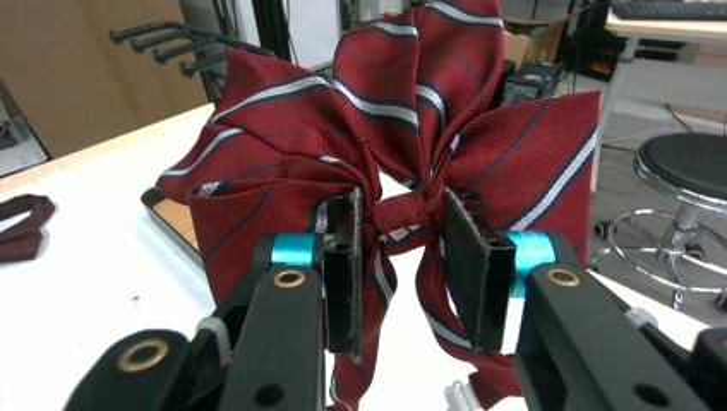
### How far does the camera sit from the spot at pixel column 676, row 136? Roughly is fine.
95 centimeters.

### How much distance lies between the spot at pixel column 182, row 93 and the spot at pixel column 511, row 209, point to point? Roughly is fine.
210 centimeters.

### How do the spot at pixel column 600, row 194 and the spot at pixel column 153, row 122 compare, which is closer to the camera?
The spot at pixel column 600, row 194.

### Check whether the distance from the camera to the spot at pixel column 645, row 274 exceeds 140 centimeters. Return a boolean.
False

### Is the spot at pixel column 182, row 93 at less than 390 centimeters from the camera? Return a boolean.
True

